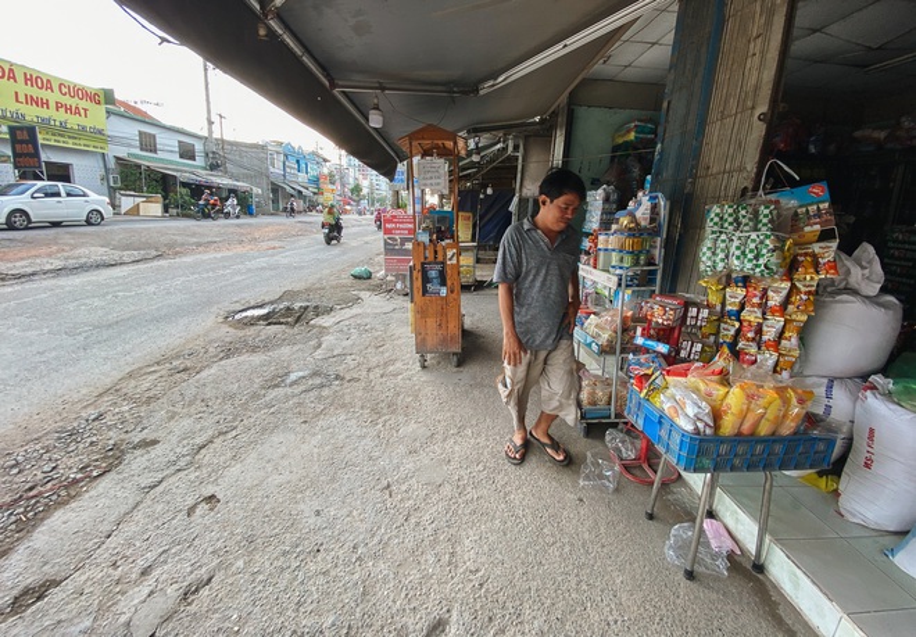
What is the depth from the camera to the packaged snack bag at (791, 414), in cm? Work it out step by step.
Edges: (801, 388), (787, 435)
Real span across the line of sight ≈ 19.8 cm
Span in the image = sqrt((801 - 787)^2 + (435 - 388)^2) = 49 px
Focal length ≈ 400 px
Distance from the camera = focal length * real span / span in the image = 400 * 19.8 / 49 = 161.6 cm
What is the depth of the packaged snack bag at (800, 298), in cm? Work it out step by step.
Edges: (799, 281), (799, 319)
Real span across the line of sight ≈ 20.3 cm
Span in the image = 319 - 281 = 38 px
Distance from the camera = focal length * real span / span in the image = 400 * 20.3 / 38 = 213.7 cm
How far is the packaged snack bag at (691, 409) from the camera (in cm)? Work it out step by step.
Edges: (681, 386), (711, 435)
Real span across the line of sight ≈ 23.2 cm
Span in the image = sqrt((711 - 681)^2 + (435 - 386)^2) = 57 px
Distance from the camera = focal length * real span / span in the image = 400 * 23.2 / 57 = 162.8 cm
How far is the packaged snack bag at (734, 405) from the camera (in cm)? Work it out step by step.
Edges: (742, 382), (724, 436)
Real span across the line of sight ≈ 23.0 cm
Span in the image = sqrt((742 - 724)^2 + (436 - 382)^2) = 57 px
Distance from the camera = focal length * real span / span in the image = 400 * 23.0 / 57 = 161.4 cm
